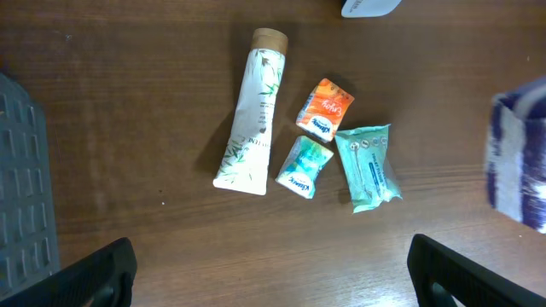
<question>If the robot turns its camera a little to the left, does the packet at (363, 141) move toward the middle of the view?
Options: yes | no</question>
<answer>no</answer>
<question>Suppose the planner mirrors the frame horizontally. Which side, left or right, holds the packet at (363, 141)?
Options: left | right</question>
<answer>left</answer>
